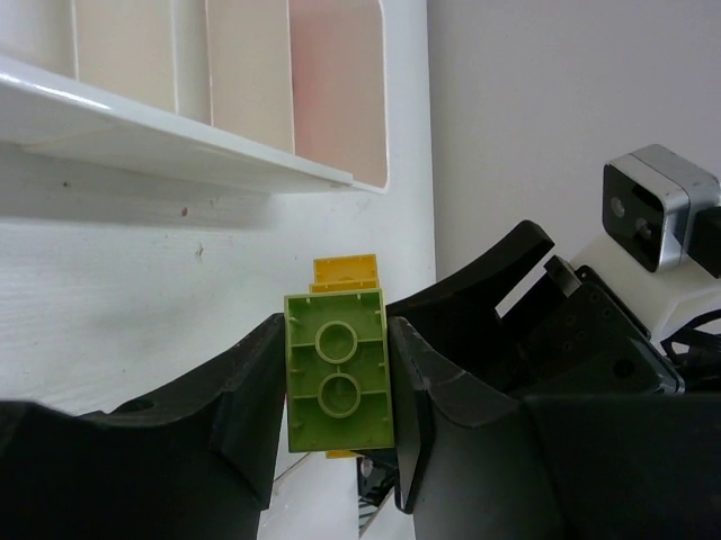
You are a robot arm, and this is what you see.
Q1. I'd like the distance from the camera to the spot at pixel (222, 222). Answer in cm. Reply in plain English.
A1. From the viewpoint of this photo, the spot at pixel (222, 222) is 29.5 cm away.

Q2. Estimate the distance that separates the spot at pixel (480, 62) and the spot at pixel (103, 45). Answer in cm. Reply in plain English.
A2. The vector from the spot at pixel (480, 62) to the spot at pixel (103, 45) has a length of 70.8 cm.

Q3. please estimate depth for the spot at pixel (330, 187)
Answer in cm. Reply in plain English.
A3. The spot at pixel (330, 187) has a depth from the camera of 28.0 cm.

Q4. Camera distance of the spot at pixel (249, 350) (cm)? Reply in plain English.
A4. The distance between the lens and the spot at pixel (249, 350) is 10.8 cm.

